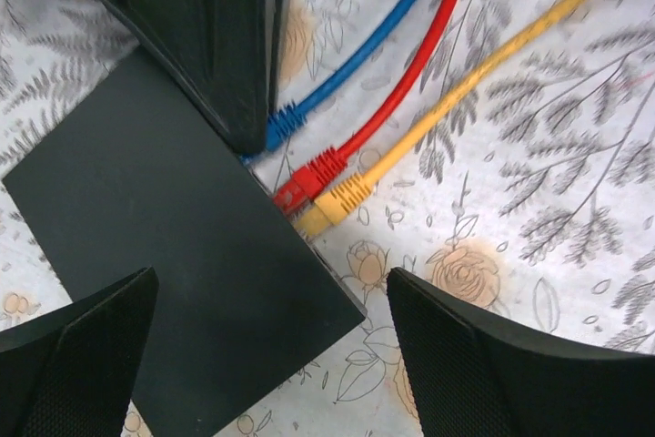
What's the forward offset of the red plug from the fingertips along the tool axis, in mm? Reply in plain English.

39 millimetres.

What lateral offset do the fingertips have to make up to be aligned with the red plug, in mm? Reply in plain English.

It comes to 19 millimetres right.

